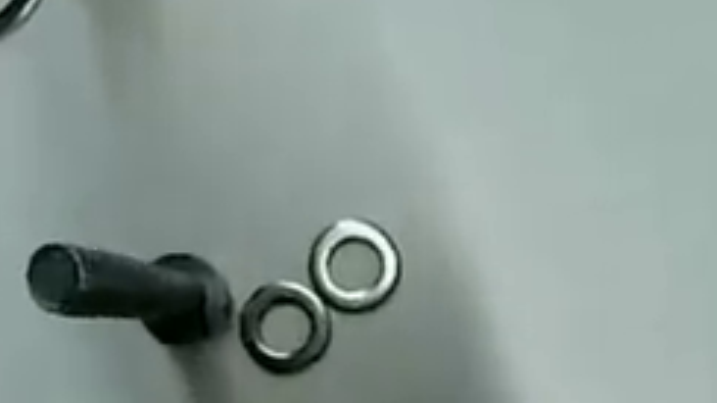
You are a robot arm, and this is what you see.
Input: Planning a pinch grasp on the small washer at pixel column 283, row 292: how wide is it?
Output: 1.9 cm.
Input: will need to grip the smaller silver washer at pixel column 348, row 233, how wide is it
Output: 1.9 cm.
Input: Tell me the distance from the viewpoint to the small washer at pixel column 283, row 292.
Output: 12.9 cm.
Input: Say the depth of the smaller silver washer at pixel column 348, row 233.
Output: 13.2 cm.
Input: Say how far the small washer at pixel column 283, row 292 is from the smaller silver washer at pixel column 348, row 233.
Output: 1.8 cm.
